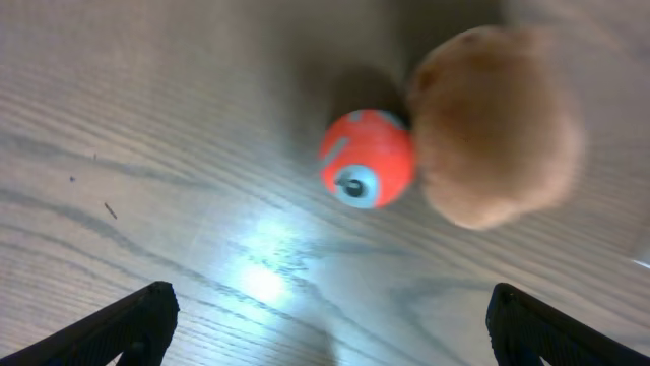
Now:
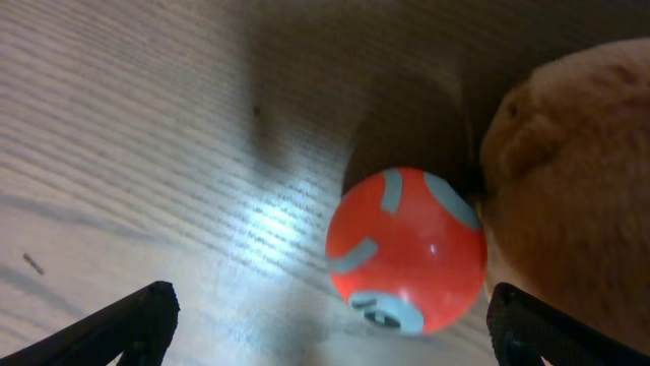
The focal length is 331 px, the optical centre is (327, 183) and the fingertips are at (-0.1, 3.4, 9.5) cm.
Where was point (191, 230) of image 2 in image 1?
[226, 176]
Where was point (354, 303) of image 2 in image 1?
[336, 181]
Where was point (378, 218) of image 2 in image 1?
[347, 125]
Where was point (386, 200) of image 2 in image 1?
[352, 118]
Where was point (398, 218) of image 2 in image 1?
[360, 125]
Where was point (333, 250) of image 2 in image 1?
[323, 154]
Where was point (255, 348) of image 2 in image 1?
[270, 269]
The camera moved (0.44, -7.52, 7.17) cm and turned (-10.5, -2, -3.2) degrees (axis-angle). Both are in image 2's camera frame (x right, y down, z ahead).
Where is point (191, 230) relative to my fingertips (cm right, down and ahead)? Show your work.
Same point in image 1: (226, 176)
Lens distortion: small
Corrected for the turn = (226, 176) rotated by (10.5, 2, 3.2) degrees = (239, 109)
Disparity in y = 109 - 230 = -121 px
Pixels from centre = 109 - 183 = -74 px
Depth = (focal length * move down - pixels from centre * move ahead) / disparity = (331 * (-7.52) - (-74) * 7.17) / (-121) = (-2489.12 - (-530.58)) / (-121) = -1958.54 / (-121) = 16.2 cm
Right of the camera = (x - centre x) * depth / focal length = (191 - 327) * 16.2 / 331 = -6.7 cm
Down from the camera = (y - centre y) * depth / focal length = (230 - 183) * 16.2 / 331 = 2.3 cm
From the fingertips = (right, down, depth) - fingertips = (-6.7, 2.3, 16.2) - (-0.1, 3.4, 9.5) = (-6.6, -1.1, 6.7) cm
Between the fingers? no
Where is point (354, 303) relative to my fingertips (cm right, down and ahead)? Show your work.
Same point in image 1: (336, 181)
Lens distortion: small
Corrected for the turn = (336, 181) rotated by (10.5, 2, 3.2) degrees = (350, 120)
Disparity in y = 120 - 303 = -183 px
Pixels from centre = 120 - 183 = -63 px
Depth = (focal length * move down - pixels from centre * move ahead) / disparity = (331 * (-7.52) - (-63) * 7.17) / (-183) = (-2489.12 - (-451.71)) / (-183) = -2037.41 / (-183) = 11.1 cm
Right of the camera = (x - centre x) * depth / focal length = (354 - 327) * 11.1 / 331 = 0.9 cm
Down from the camera = (y - centre y) * depth / focal length = (303 - 183) * 11.1 / 331 = 4.0 cm
From the fingertips = (right, down, depth) - fingertips = (0.9, 4.0, 11.1) - (-0.1, 3.4, 9.5) = (1.0, 0.6, 1.6) cm
Between the fingers? maybe
